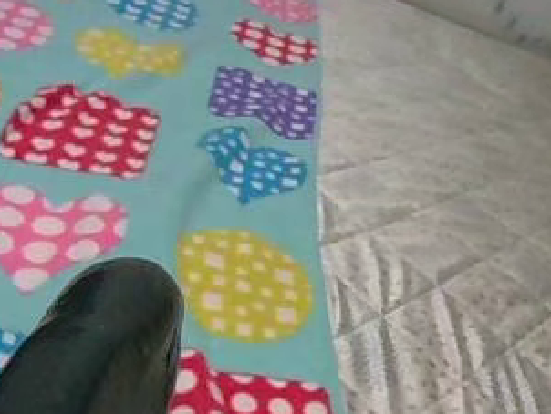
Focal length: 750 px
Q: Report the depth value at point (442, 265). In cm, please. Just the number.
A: 77.1
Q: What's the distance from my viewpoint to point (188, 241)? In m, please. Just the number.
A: 0.664
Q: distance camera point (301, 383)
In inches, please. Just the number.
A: 22.6
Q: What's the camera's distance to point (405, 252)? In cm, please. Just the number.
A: 76.9
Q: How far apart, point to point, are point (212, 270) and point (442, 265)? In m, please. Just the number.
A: 0.263
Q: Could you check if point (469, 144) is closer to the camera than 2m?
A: Yep
